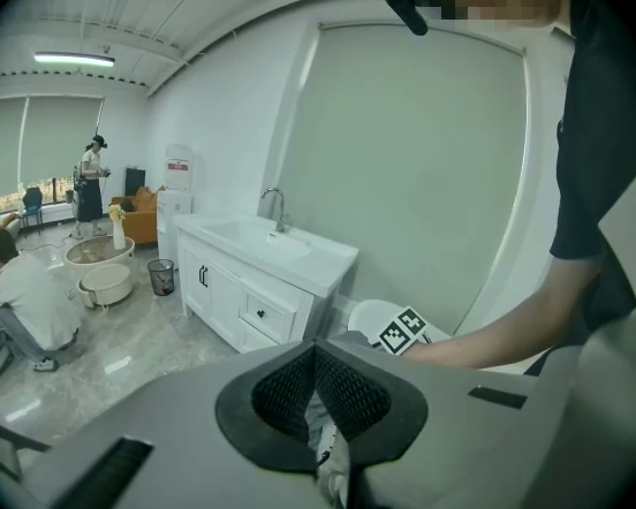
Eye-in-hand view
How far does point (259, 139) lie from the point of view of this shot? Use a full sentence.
Measured from the camera, point (259, 139) is 111.3cm away.
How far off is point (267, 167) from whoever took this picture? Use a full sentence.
The camera is separated from point (267, 167) by 116.1cm.
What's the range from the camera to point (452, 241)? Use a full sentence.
The distance from the camera to point (452, 241) is 89.8cm.
